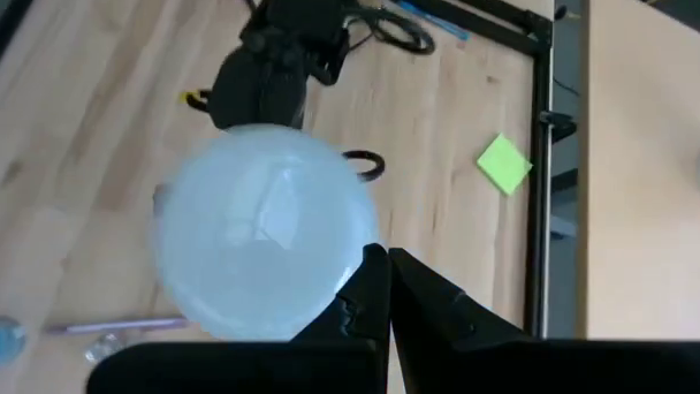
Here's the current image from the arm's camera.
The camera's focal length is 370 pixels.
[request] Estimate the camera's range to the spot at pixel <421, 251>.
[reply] ~51.5 centimetres.
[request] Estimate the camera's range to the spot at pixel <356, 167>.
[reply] ~51.7 centimetres.
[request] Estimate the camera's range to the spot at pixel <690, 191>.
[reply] ~73.0 centimetres.
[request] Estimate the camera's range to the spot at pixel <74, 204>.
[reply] ~40.9 centimetres.
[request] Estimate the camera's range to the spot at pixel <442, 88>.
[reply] ~59.3 centimetres.
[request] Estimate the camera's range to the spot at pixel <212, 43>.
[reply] ~49.9 centimetres.
